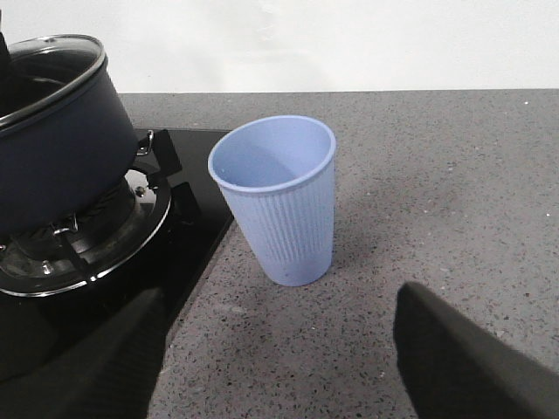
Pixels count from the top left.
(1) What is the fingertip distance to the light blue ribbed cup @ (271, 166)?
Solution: The light blue ribbed cup @ (271, 166) is 0.21 m away.
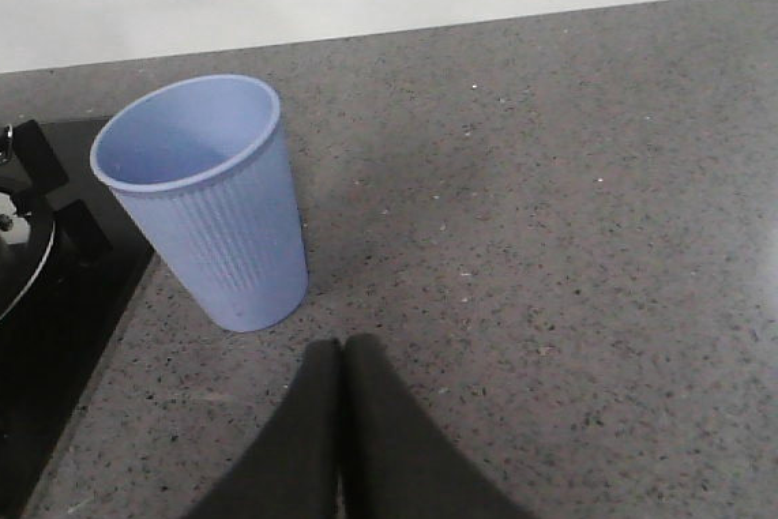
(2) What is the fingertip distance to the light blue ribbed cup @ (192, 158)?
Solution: The light blue ribbed cup @ (192, 158) is 0.23 m away.
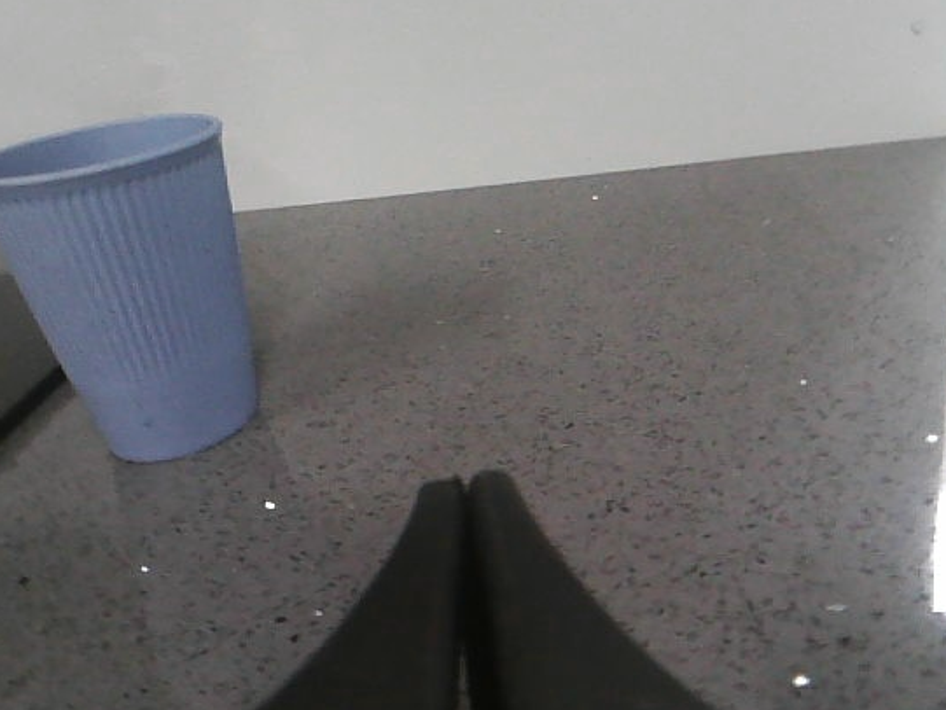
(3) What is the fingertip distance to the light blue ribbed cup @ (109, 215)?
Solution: The light blue ribbed cup @ (109, 215) is 0.19 m away.
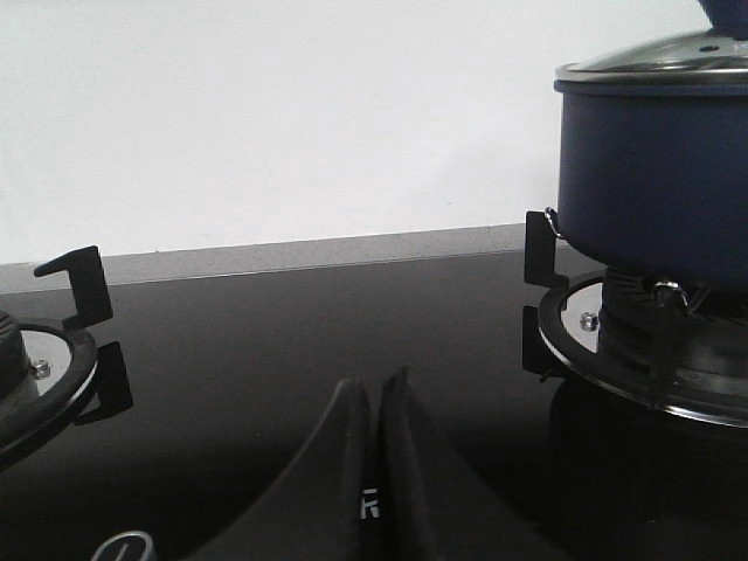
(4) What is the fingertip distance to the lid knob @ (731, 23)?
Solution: The lid knob @ (731, 23) is 0.27 m away.
